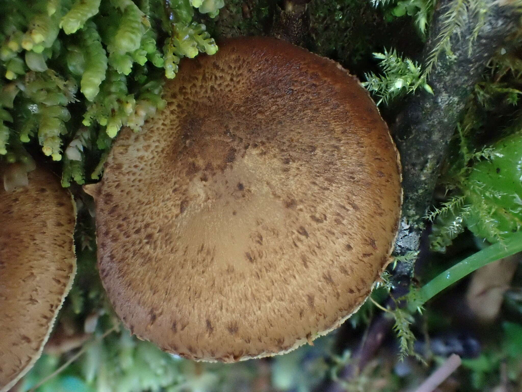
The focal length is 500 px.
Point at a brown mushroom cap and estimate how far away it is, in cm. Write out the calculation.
Pixel: (248, 205)
Opposite edges: (152, 339), (342, 69)
Apparent size = √((342 - 152)² + (339 - 69)²) = 330 px
Actual size ≈ 4.1 cm
Depth = focal length · actual size / apparent size = 500 · 4.1 / 330 = 6.2 cm
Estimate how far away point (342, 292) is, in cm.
6.0
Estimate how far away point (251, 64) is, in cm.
6.6
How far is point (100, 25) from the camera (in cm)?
6.3
